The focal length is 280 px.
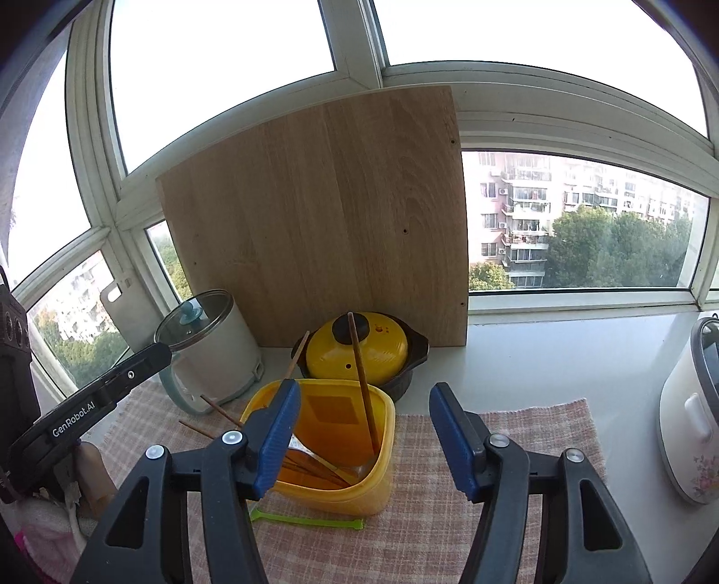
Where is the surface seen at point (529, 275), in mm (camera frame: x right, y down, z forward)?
(339, -75, 485)

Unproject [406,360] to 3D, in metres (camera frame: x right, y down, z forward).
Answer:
(0.059, 0.063, 0.363)

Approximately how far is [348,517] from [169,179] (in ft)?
2.06

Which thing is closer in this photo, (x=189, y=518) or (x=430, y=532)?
(x=430, y=532)

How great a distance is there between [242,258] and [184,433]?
34.0 centimetres

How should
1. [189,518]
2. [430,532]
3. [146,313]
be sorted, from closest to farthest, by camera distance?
[430,532], [189,518], [146,313]

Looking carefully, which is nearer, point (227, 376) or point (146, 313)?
point (227, 376)

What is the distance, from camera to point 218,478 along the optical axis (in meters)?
0.06

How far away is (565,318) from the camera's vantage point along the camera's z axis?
451 millimetres

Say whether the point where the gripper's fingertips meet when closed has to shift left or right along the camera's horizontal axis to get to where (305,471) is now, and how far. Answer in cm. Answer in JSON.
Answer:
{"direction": "left", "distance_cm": 6.1}

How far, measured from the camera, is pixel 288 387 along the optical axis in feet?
0.36

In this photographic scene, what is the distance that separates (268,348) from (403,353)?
1.042 ft

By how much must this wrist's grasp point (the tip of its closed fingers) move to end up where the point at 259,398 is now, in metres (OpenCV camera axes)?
(-0.108, 0.053, 0.135)

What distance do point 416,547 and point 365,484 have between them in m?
0.15

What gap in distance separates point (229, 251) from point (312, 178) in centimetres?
21.0

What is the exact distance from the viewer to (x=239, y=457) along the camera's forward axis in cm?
6.9

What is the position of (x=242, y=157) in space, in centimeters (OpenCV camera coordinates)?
(-18.9, -24.5, 35.6)

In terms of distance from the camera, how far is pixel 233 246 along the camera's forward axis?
0.45 meters

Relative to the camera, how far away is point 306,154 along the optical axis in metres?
0.34

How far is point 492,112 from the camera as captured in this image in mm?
275

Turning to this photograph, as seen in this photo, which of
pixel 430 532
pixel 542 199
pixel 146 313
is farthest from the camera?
pixel 146 313

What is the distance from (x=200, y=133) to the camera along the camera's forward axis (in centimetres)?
36.0

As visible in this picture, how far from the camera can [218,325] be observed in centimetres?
39.1

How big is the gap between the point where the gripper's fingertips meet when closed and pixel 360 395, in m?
0.14

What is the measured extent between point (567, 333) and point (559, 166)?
1.022 ft

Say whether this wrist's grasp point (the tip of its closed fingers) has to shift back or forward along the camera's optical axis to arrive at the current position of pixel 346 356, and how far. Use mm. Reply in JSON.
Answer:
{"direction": "forward", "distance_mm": 224}
